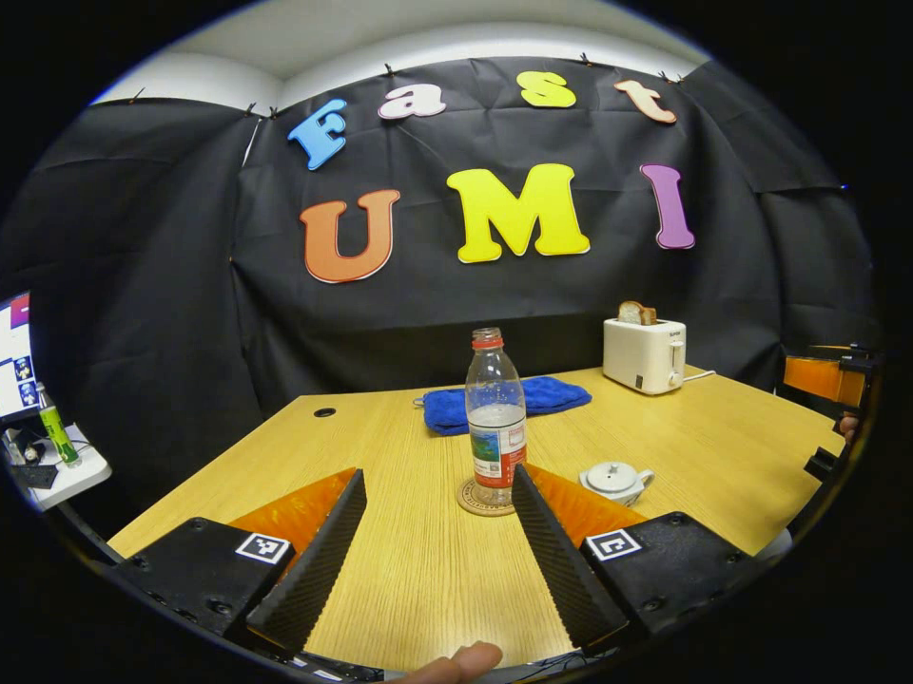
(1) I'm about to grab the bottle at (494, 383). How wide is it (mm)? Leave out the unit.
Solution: 56
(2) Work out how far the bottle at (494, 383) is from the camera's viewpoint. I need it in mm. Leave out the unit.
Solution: 272
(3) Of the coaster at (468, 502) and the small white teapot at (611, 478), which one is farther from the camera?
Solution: coaster
